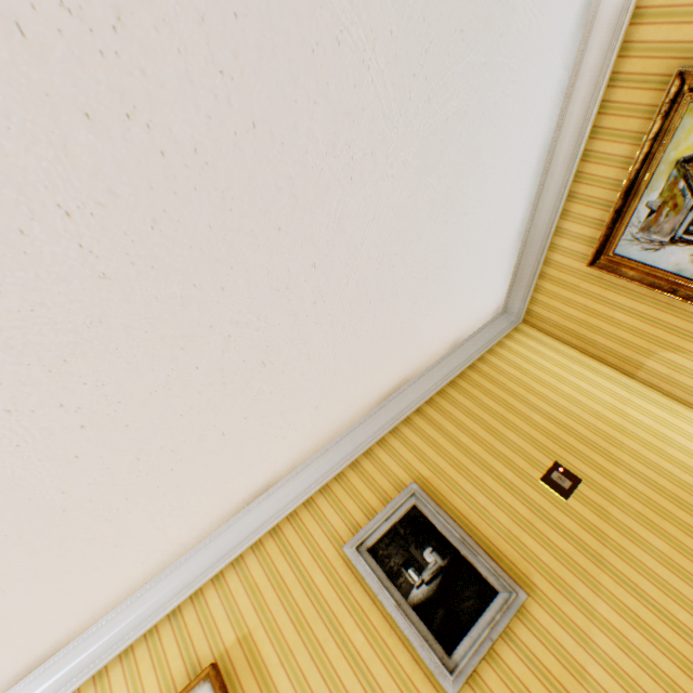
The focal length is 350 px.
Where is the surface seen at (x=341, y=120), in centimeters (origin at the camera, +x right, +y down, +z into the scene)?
(-2, -102, 157)

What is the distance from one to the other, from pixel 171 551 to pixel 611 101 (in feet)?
14.6

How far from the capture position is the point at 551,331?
3.77 m

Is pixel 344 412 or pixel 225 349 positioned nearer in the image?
pixel 225 349

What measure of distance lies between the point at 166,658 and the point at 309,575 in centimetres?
99

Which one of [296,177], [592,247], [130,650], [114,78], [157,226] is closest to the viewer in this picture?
[114,78]

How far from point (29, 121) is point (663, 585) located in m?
3.87

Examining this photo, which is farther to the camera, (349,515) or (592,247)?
(592,247)

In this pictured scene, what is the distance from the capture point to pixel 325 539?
2.61 meters

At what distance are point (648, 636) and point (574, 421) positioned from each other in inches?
58.5

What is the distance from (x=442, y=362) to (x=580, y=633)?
220 centimetres

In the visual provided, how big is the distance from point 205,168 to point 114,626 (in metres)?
2.89

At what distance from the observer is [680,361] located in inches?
116

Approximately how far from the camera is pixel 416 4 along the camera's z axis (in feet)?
4.94

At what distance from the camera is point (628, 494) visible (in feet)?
8.64

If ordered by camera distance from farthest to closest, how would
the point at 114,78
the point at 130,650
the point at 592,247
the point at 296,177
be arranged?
the point at 592,247
the point at 130,650
the point at 296,177
the point at 114,78

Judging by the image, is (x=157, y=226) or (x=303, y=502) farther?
(x=303, y=502)

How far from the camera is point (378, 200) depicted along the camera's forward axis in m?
1.96

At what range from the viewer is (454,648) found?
83.0 inches

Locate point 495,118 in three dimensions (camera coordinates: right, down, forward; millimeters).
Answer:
(956, -1463, 2225)

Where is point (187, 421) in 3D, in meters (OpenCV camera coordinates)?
(-0.87, 0.41, 1.91)

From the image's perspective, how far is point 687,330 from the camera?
2.79 metres

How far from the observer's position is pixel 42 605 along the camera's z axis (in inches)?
76.2
